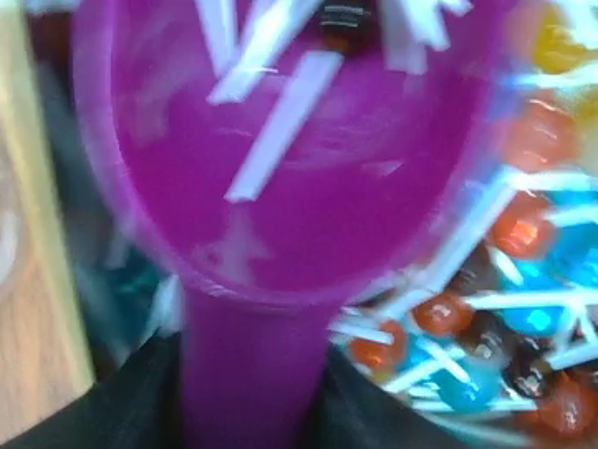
Straight-line distance, the surface at <224, 136> to the surface at <176, 60>: 1.3cm.
Between the surface at <327, 287> and the surface at <80, 236>, the distance is 9.2cm.
Comparing how far the surface at <471, 342> and the surface at <212, 352> are from the camera, the farther is the surface at <471, 342>.
Straight-line distance, the surface at <471, 342> to the surface at <416, 358>: 1.3cm.
The range from the camera to the surface at <327, 287> is 9.5cm.
